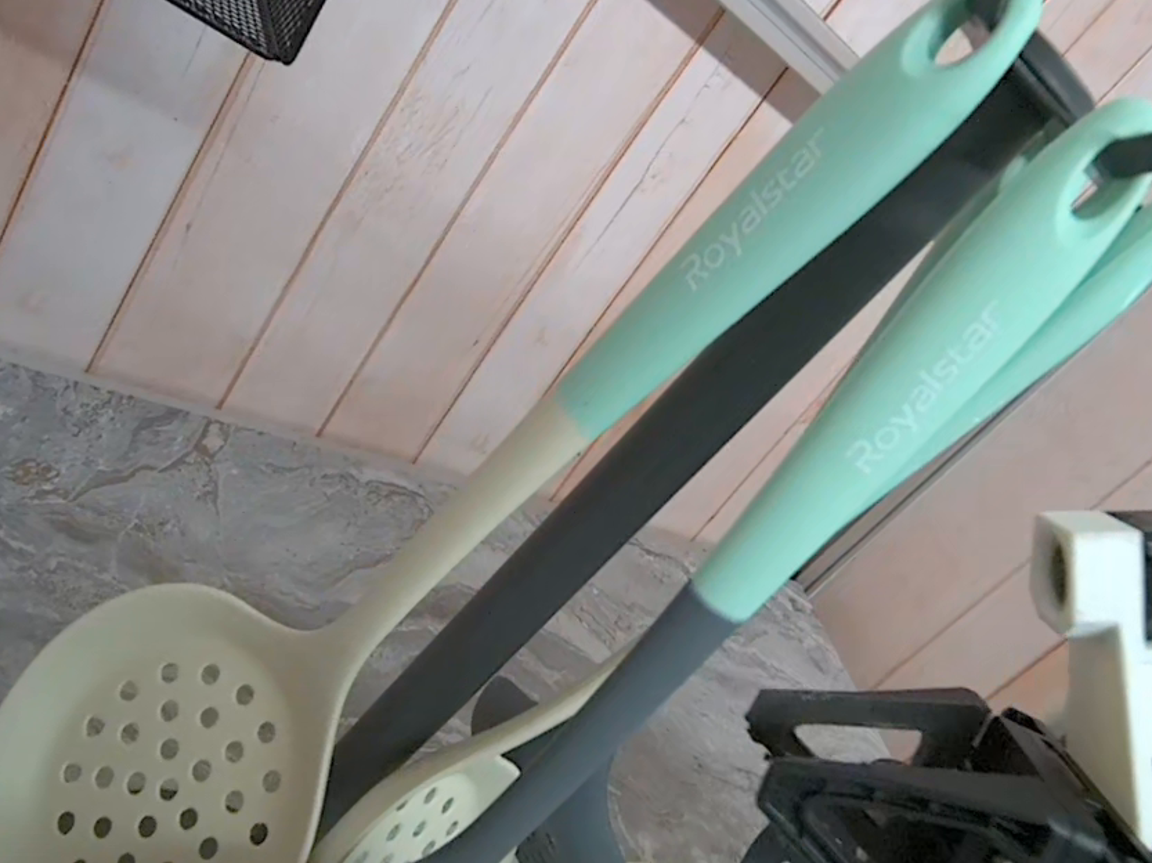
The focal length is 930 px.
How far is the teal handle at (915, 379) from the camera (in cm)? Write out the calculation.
Real size ≈ 10.7 cm
Endpoints: (723, 615), (1124, 126)
Apparent size = √((1124 − 723)² + (615 − 126)²) = 632 px
Depth = focal length × real size / apparent size = 930 × 10.7 / 632 = 15.7 cm
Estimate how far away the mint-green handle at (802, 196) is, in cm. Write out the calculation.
Real size ≈ 1.9 cm
Endpoints: (766, 156), (838, 235)
Apparent size = √((838 − 766)² + (235 − 156)²) = 107 px
Depth = focal length × real size / apparent size = 930 × 1.9 / 107 = 16.5 cm
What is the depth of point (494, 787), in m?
0.234
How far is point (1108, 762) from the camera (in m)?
0.266
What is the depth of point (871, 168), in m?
0.162
